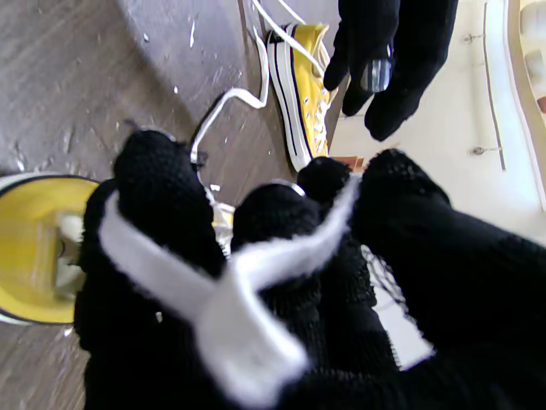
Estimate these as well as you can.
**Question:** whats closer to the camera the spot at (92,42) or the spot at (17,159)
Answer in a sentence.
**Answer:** Pretty sure it's the spot at (17,159).

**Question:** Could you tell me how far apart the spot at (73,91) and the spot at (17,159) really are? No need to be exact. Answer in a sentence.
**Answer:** I get 0.05 meters.

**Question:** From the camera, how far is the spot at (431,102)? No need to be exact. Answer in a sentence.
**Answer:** That's 0.67 meters.

